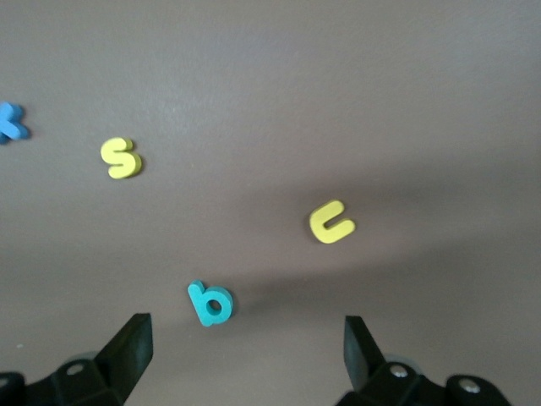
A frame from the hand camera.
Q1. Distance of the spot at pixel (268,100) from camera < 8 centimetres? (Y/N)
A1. N.

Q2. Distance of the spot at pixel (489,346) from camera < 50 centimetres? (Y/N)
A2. Y.

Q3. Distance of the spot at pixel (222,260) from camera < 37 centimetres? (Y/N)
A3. Y.

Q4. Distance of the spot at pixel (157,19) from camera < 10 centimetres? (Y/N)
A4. N.

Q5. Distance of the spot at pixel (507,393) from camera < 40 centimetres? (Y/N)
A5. Y.

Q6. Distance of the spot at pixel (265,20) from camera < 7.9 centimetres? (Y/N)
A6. N.

